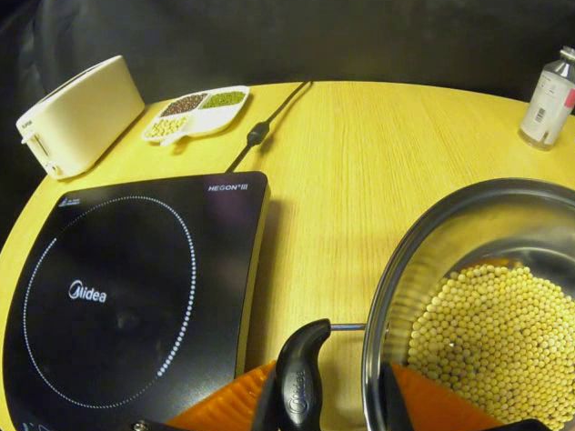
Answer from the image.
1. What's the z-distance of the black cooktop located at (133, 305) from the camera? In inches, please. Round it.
7
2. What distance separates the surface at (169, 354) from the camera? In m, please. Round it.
0.15
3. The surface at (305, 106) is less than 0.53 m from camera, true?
yes
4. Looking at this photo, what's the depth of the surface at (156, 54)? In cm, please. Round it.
44
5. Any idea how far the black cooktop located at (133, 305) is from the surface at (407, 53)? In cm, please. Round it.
52
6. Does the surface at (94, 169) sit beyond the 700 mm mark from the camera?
no
